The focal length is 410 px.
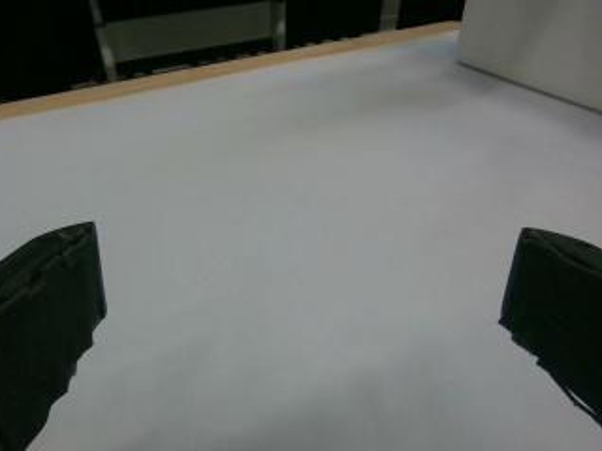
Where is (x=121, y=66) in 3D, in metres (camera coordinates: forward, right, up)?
(1.591, -0.727, 0.644)

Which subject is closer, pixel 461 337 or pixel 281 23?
pixel 461 337

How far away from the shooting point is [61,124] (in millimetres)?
341

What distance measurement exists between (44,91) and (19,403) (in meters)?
1.83

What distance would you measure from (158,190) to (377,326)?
0.17m

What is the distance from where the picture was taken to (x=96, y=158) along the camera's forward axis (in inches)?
11.80

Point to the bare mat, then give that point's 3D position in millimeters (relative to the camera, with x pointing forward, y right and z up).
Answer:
[271, 217], at (255, -19, 5)

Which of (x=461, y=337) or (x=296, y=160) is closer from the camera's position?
(x=461, y=337)

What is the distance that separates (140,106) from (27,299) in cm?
35.5

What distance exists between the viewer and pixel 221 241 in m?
0.23

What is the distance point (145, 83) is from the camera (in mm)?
471

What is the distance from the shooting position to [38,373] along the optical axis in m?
0.06

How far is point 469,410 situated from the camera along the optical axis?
0.17m

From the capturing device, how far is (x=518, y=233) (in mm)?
253

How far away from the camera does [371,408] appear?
0.16 m

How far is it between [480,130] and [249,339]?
27.8 cm

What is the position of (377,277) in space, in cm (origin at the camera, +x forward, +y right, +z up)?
(22.0, 4.0, -2.7)
